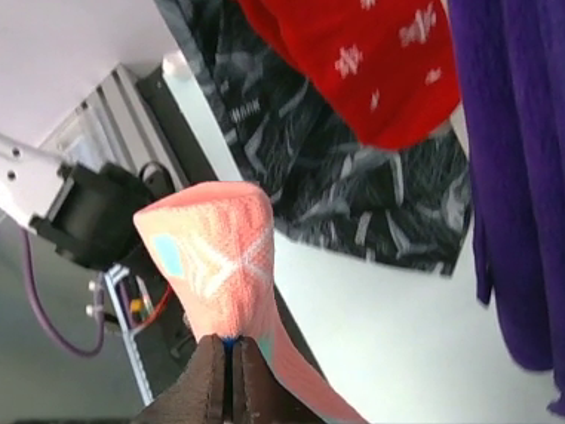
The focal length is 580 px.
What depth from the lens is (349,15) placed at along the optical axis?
27.6 centimetres

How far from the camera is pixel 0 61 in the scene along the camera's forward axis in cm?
73.1

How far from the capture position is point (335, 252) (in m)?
0.454

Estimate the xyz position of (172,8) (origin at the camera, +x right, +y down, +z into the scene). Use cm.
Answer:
(-6.1, -11.4, 32.6)

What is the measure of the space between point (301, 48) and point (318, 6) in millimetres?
19

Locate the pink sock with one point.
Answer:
(212, 252)

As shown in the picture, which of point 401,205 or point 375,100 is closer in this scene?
point 375,100

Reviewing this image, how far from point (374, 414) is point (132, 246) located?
235 mm

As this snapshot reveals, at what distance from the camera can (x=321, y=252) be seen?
463 millimetres

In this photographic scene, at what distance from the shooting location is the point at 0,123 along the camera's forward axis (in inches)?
31.65

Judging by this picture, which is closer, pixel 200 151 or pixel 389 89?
pixel 389 89

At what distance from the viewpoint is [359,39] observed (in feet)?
0.933

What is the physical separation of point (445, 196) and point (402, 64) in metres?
0.132

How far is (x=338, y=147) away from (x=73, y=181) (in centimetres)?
21.4

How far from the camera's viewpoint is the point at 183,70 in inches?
29.19

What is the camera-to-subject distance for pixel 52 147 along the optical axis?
82.9 centimetres

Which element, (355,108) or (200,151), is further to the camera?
(200,151)

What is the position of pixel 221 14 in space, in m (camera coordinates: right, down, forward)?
(-0.035, -0.113, 0.334)
